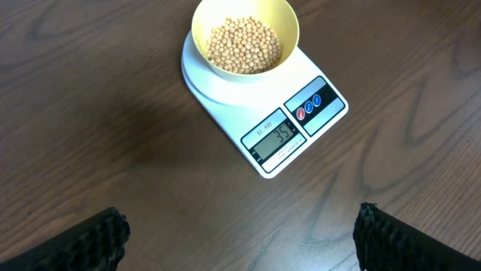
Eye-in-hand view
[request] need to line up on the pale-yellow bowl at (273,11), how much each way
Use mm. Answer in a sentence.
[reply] Move 37 mm to the right and 77 mm up to align with the pale-yellow bowl at (273,11).
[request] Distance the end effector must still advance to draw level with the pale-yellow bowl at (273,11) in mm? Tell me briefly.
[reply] 263 mm ahead.
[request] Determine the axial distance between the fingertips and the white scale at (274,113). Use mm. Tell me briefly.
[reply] 220 mm from the fingertips.
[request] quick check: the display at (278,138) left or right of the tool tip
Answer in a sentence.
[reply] It's right for the display at (278,138).
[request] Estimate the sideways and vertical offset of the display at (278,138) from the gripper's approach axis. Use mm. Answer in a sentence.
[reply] The sideways and vertical offset from the gripper's axis to the display at (278,138) is 45 mm to the right and 65 mm down.
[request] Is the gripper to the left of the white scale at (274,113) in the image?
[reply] Yes.
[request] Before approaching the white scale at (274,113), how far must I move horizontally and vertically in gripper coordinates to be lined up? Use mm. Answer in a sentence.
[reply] In the gripper's own frame, pointing the fingers straight at the white scale at (274,113) calls for a shift of 41 mm to the right and 39 mm down.
